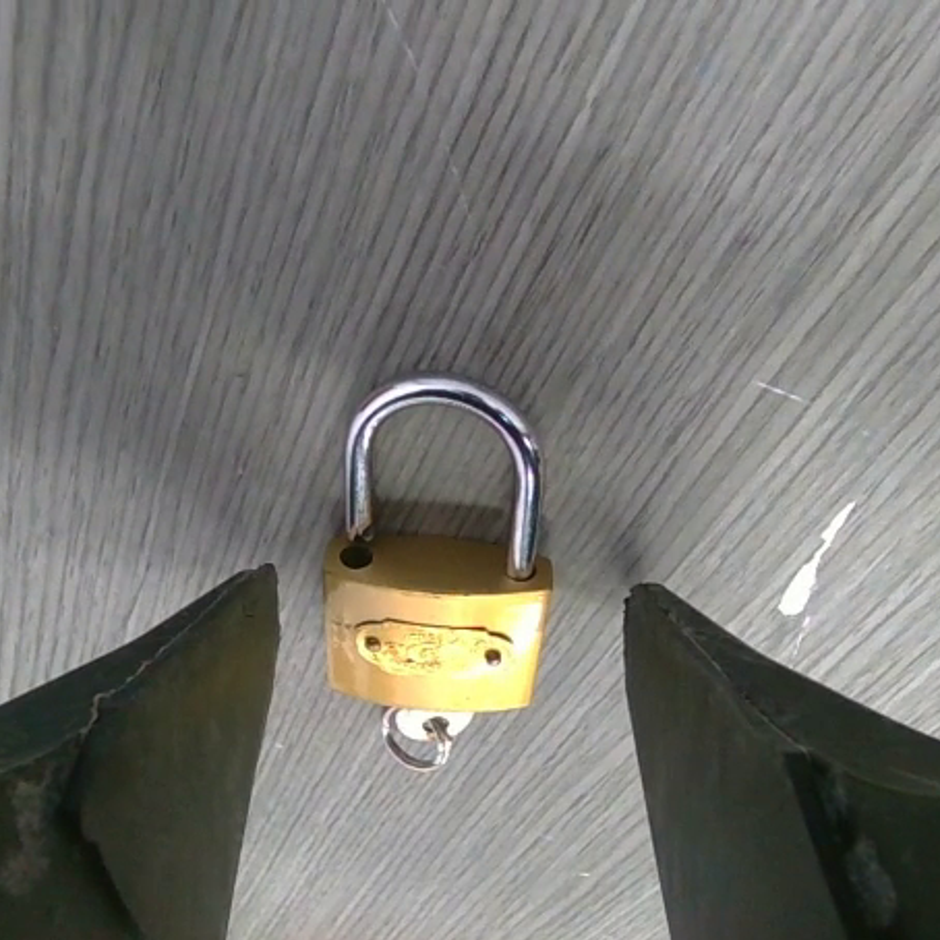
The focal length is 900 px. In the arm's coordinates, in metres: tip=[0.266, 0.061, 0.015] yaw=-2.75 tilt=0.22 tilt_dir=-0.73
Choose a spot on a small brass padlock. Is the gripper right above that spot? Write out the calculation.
Small brass padlock: at (439, 601)
Going straight down, the gripper lands at: (442, 601)
Gap right in the image ≈ 0.000 m
Gap up in the image ≈ 0.006 m
Image right, in the arm's axes = (cos(yaw), sin(yaw)) = (cos(-2.75), sin(-2.75)) = (-0.924, -0.382)
Image up, in the arm's axes = (-sin(yaw), cos(yaw)) = (0.382, -0.924)
Move = gap right × image right + gap up × image up = 0.000 × (-0.924, -0.382) + 0.006 × (0.382, -0.924) = (0.002, -0.006) m
Goal = tip + move = (0.266, 0.061) + (0.002, -0.006) = (0.268, 0.055) m
Length of the move = √(0.002² + (-0.006)²) = 0.006 m
Lined up (within 0.02 m)? 0.006 < 0.02, so yes
